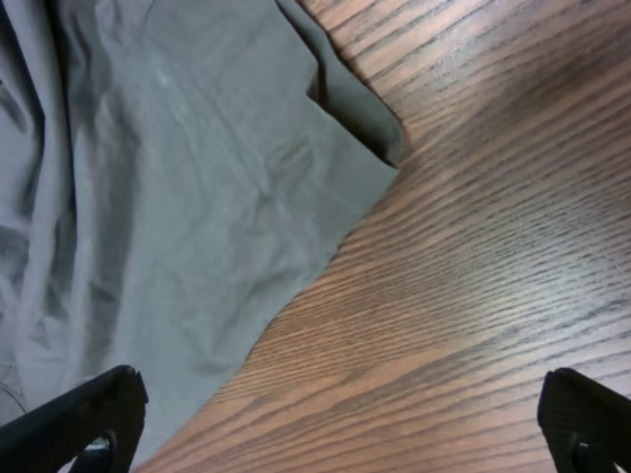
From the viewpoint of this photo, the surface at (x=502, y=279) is 17 cm away.
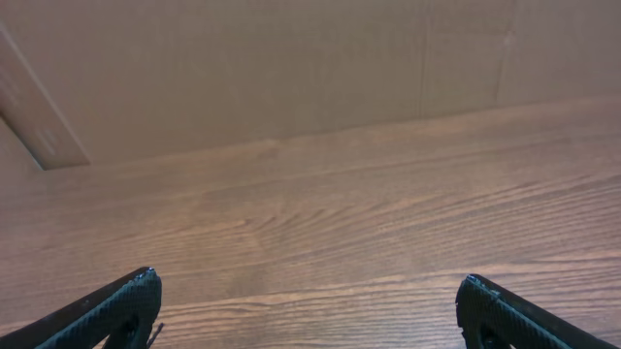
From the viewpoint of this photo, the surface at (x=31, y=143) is 60 cm away.
